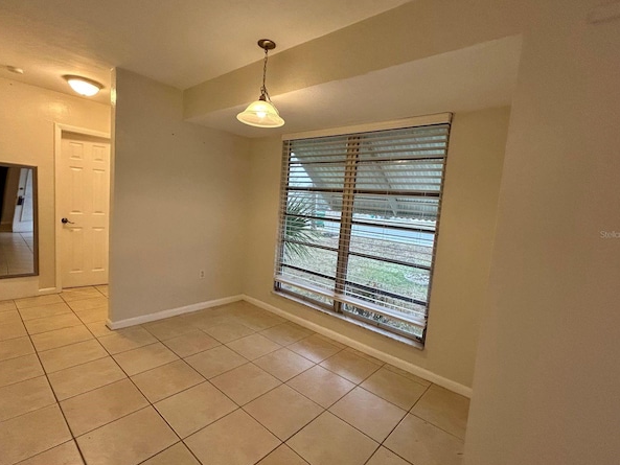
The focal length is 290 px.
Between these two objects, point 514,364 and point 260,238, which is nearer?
point 514,364

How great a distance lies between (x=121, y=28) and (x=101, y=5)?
24 cm

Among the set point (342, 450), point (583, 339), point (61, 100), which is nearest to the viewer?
point (583, 339)

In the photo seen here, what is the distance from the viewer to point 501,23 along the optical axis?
52.7 inches

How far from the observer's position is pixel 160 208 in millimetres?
3154

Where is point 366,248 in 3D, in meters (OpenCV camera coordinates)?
(0.56, 0.16, 2.89)

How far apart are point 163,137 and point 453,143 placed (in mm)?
2848

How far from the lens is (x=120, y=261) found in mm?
2909

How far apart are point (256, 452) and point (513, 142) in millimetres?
2046

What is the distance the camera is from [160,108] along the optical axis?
9.91 ft

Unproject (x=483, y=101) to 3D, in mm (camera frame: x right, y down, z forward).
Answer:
(1220, -920, 2061)

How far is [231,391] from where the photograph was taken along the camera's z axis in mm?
2112

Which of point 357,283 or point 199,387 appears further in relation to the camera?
point 357,283

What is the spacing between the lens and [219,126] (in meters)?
3.43

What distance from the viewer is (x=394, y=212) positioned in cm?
270

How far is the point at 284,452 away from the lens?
1.63 m

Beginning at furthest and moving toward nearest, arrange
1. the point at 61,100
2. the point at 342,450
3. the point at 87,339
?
the point at 61,100 > the point at 87,339 > the point at 342,450

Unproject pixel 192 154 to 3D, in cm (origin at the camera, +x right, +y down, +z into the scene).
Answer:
(-137, -92, 335)

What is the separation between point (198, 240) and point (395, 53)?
2889 millimetres

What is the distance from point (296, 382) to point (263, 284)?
5.61 ft

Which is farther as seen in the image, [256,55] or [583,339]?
[256,55]

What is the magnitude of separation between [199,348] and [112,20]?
2.66 m

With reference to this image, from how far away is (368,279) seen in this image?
2.89m
